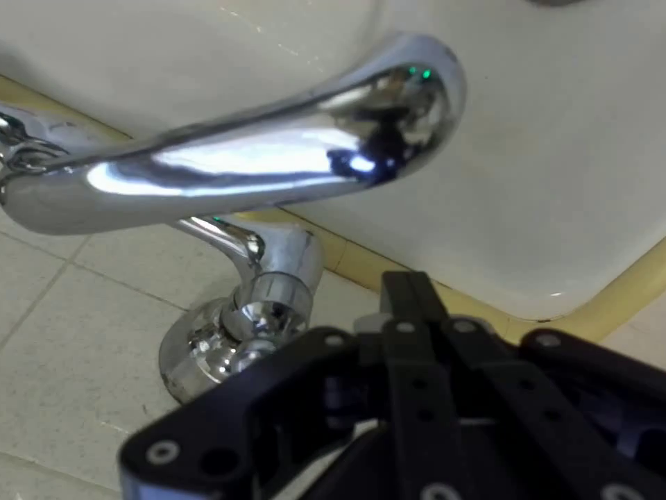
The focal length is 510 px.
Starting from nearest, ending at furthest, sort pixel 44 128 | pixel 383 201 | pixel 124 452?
pixel 124 452 < pixel 44 128 < pixel 383 201

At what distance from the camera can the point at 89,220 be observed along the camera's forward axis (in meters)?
0.158

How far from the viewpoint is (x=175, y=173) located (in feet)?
0.432

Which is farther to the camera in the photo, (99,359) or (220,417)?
(99,359)

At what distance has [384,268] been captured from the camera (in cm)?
39.6

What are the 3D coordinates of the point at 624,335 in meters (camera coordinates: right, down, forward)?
(0.222, 0.066, 0.400)

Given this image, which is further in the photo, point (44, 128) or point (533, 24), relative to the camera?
point (533, 24)

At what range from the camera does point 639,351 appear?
40.6 centimetres

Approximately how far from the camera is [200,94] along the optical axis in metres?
0.371

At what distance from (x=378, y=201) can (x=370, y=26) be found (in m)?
0.182

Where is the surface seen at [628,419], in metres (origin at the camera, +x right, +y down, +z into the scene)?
(0.060, 0.035, 0.107)

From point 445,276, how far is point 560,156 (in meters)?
0.131

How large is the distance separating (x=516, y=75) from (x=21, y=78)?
0.402 meters

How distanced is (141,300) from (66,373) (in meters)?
0.061

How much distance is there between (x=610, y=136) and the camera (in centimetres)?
41.6

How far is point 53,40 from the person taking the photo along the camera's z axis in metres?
0.330

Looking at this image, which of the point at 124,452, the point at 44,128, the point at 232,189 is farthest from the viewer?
the point at 44,128

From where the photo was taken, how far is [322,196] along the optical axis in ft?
0.411

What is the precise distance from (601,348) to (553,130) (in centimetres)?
37.1

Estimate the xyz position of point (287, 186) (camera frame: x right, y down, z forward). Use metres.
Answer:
(-0.011, -0.015, 0.123)

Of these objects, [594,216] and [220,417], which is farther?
[594,216]

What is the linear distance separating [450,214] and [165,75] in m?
0.227

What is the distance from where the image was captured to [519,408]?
0.091 m
